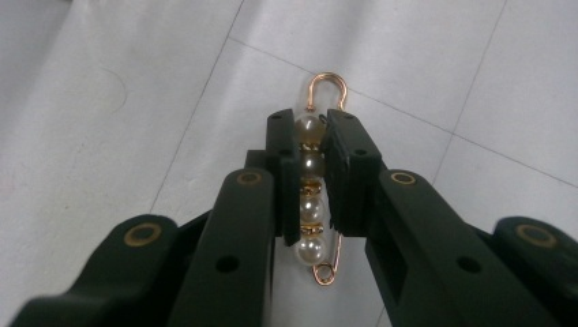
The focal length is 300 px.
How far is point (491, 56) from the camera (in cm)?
11.3
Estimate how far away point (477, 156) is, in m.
0.11
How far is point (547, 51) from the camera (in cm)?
11.3
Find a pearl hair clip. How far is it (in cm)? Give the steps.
Location: (311, 248)
Edges: (314, 276), (322, 72)
Span in the image = sqrt((322 - 314)^2 + (276 - 72)^2) = 204 px
Real span ≈ 7.6 cm
Distance from the camera = focal length * real span / span in the image = 300 * 7.6 / 204 = 11.2 cm
